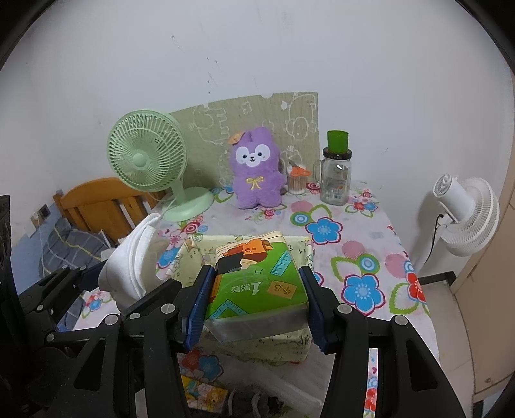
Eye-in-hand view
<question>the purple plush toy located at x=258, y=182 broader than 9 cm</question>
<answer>yes</answer>
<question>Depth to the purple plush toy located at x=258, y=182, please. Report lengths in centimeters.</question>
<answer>about 49.2 cm</answer>
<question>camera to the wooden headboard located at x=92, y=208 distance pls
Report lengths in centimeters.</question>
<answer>about 77.3 cm</answer>
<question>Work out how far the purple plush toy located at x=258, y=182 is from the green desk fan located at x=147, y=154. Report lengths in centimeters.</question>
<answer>about 27.6 cm</answer>
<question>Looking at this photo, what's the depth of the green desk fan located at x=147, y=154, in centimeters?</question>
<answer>about 37.2 cm</answer>
